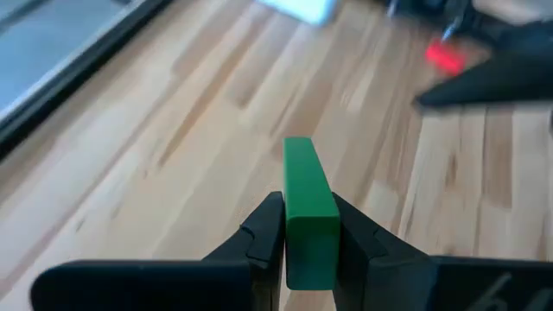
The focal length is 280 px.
Give your best guess for how wide the long green block seen at (308, 207) is. Tell me briefly.
For the long green block seen at (308, 207), the width is 1.5cm.
How far does the long green block seen at (308, 207) lie from the point of view of this shot? Tell me briefly.
The long green block seen at (308, 207) sits 8.2cm from the camera.
